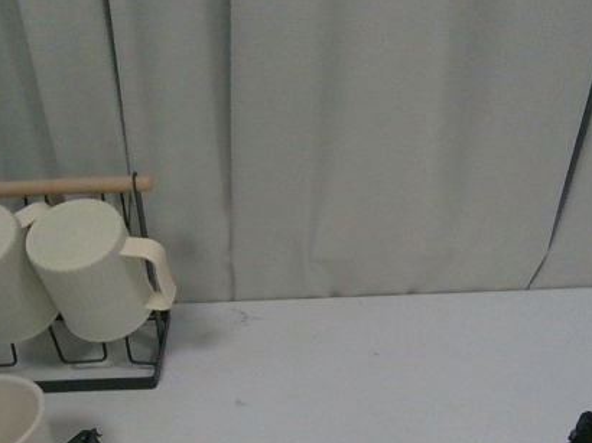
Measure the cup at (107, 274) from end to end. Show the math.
Actual span ~ 11.7 cm
Edge pixels: (66, 202), (137, 326)
Span in pixels = sqrt((137 - 66)**2 + (326 - 202)**2) = 143 px
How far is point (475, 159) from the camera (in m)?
0.54
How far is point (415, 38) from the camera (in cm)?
48.1
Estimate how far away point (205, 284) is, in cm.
63.7
